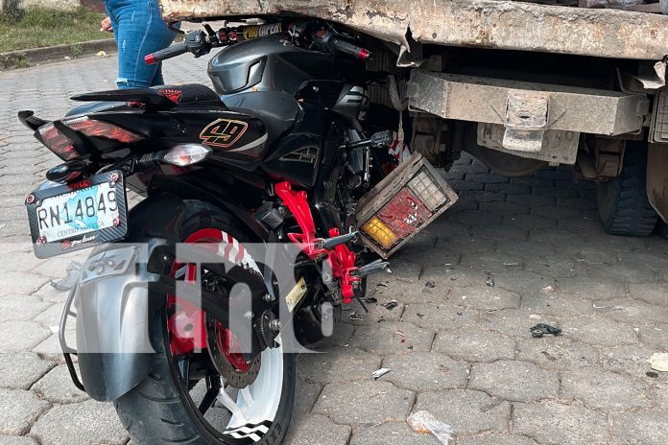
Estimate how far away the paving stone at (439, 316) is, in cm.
335.0
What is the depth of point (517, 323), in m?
3.273
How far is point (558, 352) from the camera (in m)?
2.994
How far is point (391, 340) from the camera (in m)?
3.168
